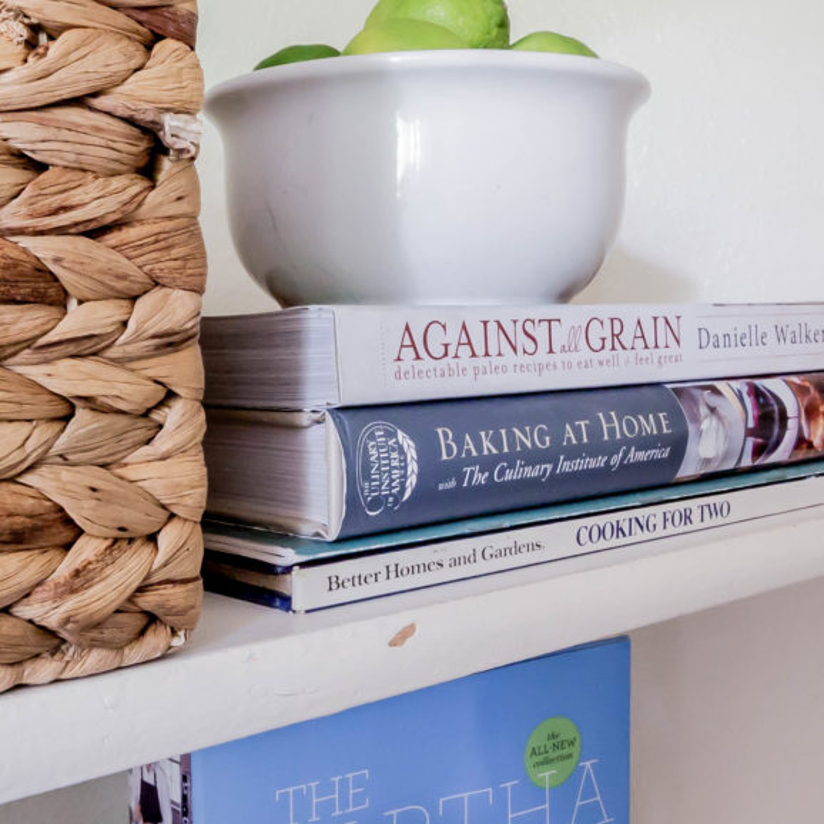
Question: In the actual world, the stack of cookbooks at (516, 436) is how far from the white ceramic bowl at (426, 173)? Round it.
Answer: 12 centimeters

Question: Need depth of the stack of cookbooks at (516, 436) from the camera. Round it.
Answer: I'd estimate 69 centimeters.

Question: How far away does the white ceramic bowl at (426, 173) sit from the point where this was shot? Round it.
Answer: Depth: 72 centimeters.

